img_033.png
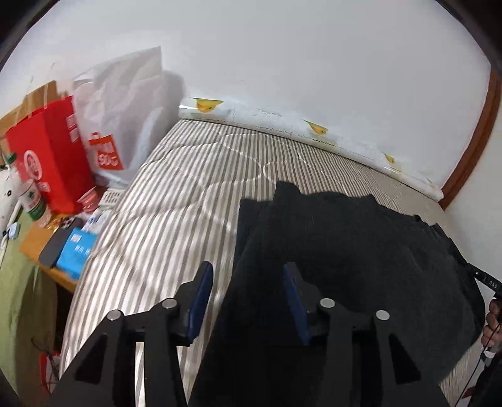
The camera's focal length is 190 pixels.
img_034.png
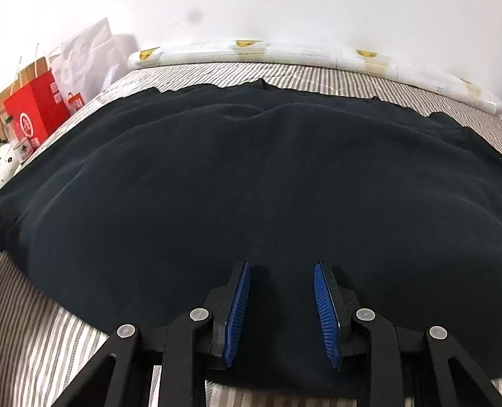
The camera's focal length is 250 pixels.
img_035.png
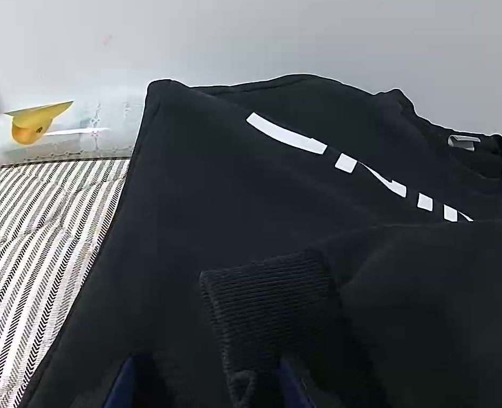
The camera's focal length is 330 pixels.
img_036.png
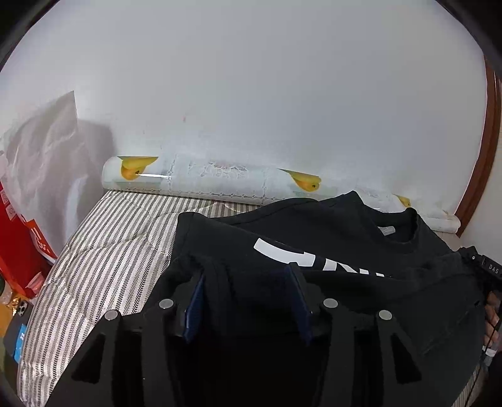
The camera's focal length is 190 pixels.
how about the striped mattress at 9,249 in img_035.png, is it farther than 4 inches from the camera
yes
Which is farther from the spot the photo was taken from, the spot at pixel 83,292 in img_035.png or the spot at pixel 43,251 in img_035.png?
the spot at pixel 43,251 in img_035.png
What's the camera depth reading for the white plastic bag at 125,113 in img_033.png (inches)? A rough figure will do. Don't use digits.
eleven inches
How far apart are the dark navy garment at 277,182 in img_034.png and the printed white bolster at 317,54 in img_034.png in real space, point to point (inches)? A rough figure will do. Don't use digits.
fifteen inches
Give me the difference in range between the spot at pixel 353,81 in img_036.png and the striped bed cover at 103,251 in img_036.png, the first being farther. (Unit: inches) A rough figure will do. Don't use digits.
two inches
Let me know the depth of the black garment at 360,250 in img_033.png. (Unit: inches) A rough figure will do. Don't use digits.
eight inches
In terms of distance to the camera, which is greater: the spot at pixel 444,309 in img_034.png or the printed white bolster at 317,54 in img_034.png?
the printed white bolster at 317,54 in img_034.png
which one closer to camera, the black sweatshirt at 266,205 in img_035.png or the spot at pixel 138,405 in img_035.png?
the spot at pixel 138,405 in img_035.png
